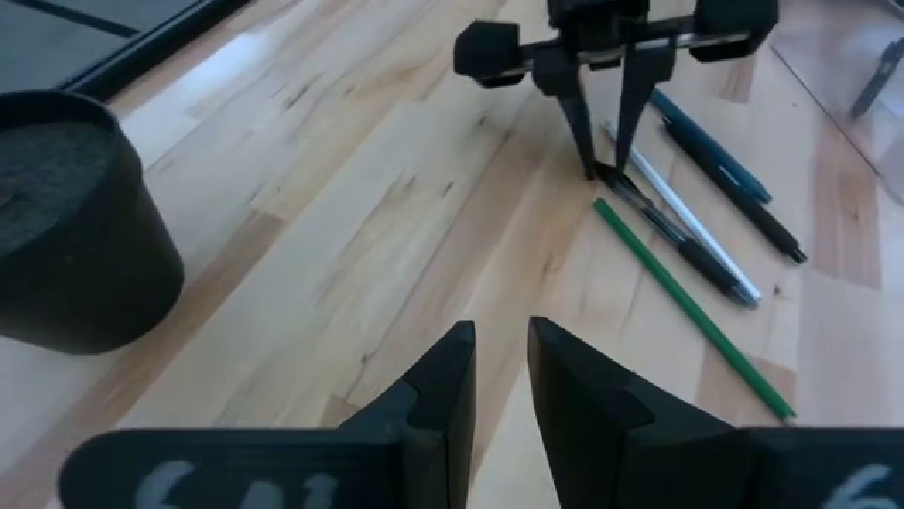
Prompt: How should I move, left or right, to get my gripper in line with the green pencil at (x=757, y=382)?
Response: Right

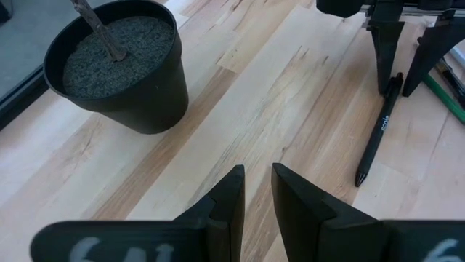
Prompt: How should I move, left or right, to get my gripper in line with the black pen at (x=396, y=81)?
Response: Right

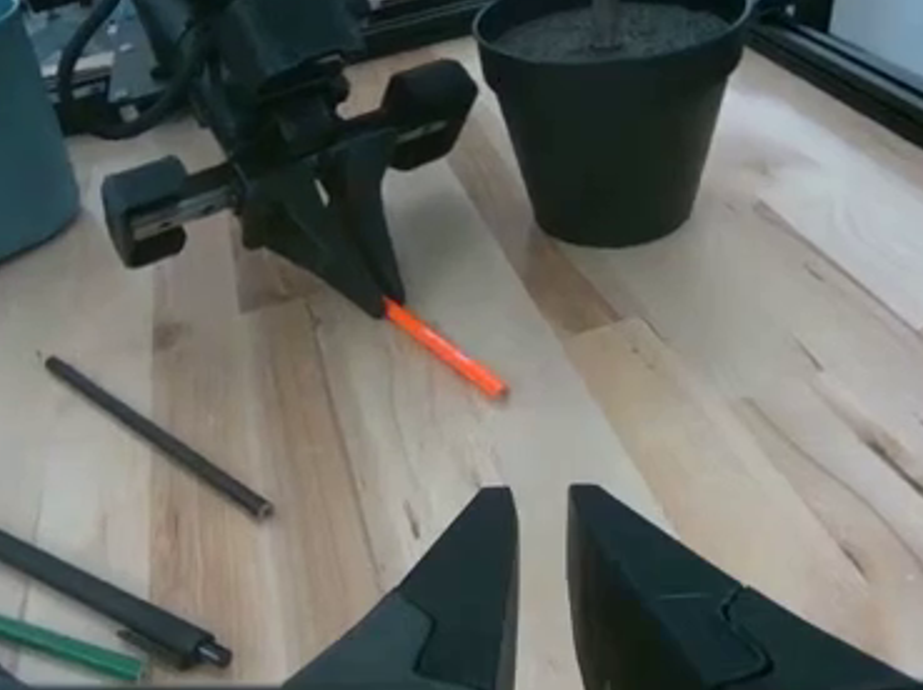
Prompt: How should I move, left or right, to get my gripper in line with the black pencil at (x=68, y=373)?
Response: Left

